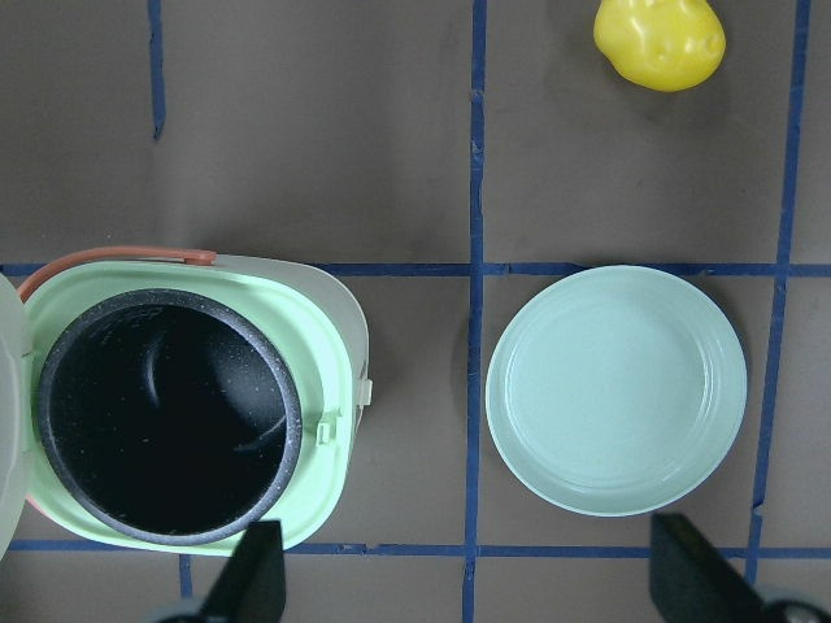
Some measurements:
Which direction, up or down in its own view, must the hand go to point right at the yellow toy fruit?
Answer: up
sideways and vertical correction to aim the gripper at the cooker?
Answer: left 6.1 cm; up 0.0 cm
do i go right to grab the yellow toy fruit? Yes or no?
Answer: yes
